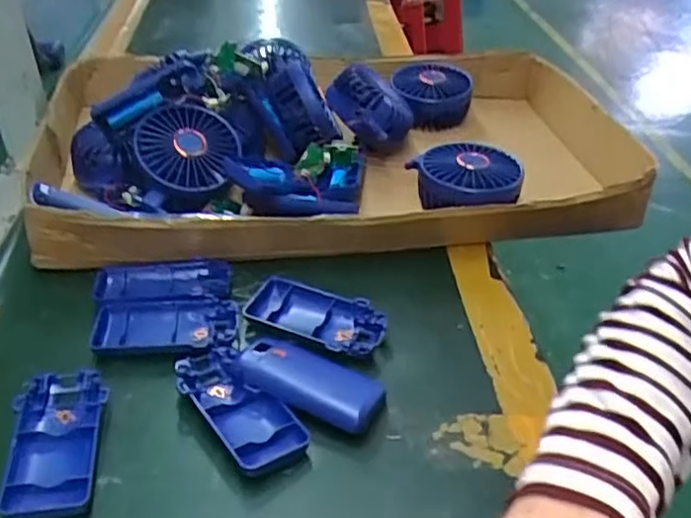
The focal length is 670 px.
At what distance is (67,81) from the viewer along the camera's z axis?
0.70 meters

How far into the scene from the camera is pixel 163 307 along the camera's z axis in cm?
47.0

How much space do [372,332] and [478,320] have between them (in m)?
0.08

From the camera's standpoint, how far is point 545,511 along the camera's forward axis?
27.7 cm

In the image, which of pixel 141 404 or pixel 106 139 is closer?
pixel 141 404

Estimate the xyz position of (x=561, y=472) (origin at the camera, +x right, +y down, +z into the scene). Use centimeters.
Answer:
(9.4, 9.3, 29.2)

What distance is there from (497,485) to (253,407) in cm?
14.7

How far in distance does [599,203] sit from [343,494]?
1.057 feet

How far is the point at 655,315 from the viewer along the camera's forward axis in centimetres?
33.8

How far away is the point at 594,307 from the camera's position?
1.83 metres

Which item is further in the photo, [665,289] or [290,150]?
[290,150]

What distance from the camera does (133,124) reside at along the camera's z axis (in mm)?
582

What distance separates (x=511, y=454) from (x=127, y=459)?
0.724ft

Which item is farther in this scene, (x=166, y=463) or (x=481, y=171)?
(x=481, y=171)

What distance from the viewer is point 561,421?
0.32 m

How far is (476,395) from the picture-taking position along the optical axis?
424mm

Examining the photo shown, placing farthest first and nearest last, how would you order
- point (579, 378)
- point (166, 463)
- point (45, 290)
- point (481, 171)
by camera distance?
point (481, 171), point (45, 290), point (166, 463), point (579, 378)

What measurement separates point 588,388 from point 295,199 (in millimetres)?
307

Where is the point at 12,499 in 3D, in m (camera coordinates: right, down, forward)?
(-0.171, 0.123, 0.339)

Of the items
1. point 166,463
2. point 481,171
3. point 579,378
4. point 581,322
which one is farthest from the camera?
point 581,322

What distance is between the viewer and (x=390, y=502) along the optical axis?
359 millimetres

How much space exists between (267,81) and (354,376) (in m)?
0.34

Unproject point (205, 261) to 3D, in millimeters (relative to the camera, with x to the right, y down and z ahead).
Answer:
(-107, 2, 507)
